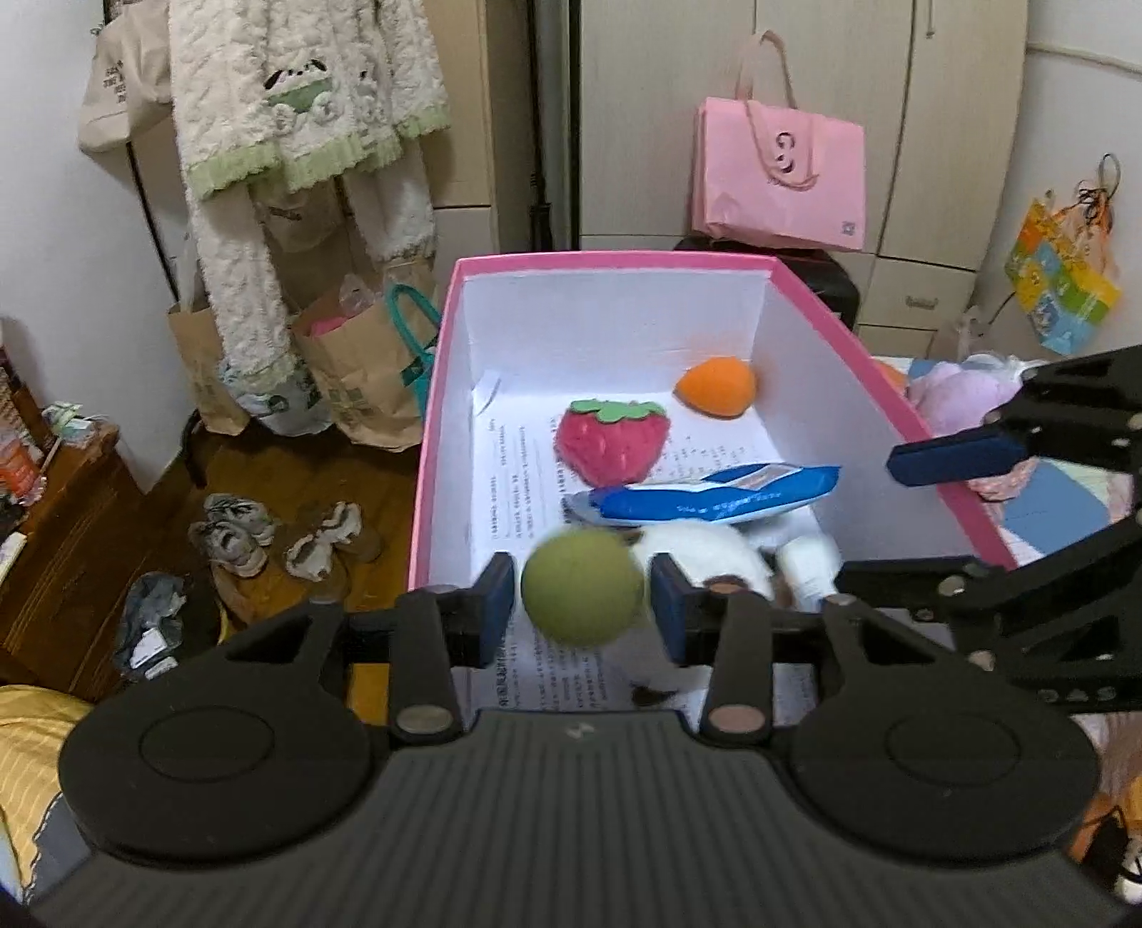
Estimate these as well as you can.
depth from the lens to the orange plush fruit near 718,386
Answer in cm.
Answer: About 35 centimeters
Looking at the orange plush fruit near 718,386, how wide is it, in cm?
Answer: About 5 centimeters
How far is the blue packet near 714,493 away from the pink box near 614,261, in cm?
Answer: About 16 centimeters
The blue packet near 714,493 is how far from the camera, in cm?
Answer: About 23 centimeters
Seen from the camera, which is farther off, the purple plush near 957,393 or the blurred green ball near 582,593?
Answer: The purple plush
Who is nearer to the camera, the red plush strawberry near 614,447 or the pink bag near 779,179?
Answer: The red plush strawberry
